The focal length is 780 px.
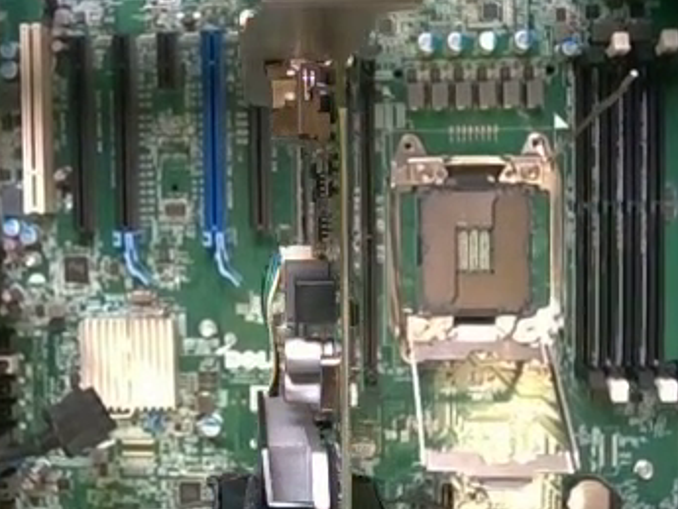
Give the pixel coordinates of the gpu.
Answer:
(315, 323)

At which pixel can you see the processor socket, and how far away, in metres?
(474, 250), 0.356 metres

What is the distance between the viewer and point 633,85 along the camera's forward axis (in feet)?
1.15

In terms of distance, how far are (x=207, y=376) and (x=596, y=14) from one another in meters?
0.24

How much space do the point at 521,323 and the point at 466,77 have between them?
0.11 meters

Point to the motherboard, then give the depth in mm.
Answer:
(142, 382), 350 mm

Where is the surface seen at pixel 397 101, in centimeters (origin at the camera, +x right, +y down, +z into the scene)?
(2.6, -6.9, 35.1)

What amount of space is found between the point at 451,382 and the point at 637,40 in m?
0.17

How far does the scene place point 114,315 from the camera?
35.4 cm

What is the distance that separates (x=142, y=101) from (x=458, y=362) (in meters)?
0.19

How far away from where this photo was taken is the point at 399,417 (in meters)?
0.36

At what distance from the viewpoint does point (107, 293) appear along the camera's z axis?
35.3 cm

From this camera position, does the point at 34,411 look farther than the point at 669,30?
Yes

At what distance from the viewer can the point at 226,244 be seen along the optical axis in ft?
1.15

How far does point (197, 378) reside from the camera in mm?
359

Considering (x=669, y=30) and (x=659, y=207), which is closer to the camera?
(x=669, y=30)

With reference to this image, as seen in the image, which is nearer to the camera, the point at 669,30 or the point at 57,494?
the point at 669,30

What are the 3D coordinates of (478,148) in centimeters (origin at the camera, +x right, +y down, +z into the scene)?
(6.1, -4.8, 35.4)

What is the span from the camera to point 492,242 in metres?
0.36

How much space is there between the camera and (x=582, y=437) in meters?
0.37
